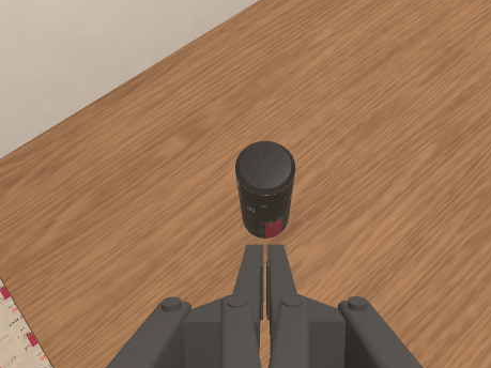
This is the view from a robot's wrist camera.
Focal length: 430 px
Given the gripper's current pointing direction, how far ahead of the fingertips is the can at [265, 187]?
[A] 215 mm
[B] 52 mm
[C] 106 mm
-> [A]
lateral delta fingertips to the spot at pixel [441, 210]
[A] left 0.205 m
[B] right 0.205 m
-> [B]
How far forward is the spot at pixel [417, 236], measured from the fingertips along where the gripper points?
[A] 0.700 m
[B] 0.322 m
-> [B]
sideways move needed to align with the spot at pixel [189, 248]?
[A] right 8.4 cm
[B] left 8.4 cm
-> [B]
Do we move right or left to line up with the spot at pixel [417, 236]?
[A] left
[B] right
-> [B]
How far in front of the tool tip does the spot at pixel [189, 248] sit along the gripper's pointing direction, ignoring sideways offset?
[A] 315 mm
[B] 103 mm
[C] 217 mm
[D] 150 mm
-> [A]
